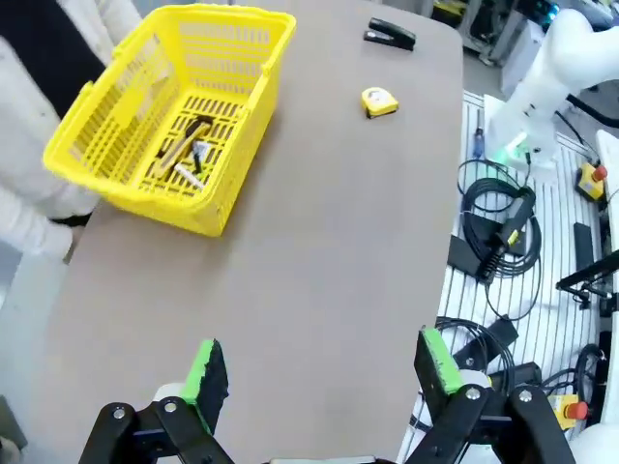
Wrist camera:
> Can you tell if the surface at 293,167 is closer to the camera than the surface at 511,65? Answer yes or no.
Yes.
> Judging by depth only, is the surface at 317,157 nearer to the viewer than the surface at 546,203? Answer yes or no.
Yes.
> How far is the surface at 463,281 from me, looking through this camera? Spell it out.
Sixty-six centimetres.
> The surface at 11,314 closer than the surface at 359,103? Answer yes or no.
No.
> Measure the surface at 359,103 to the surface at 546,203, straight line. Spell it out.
Fifty-five centimetres.
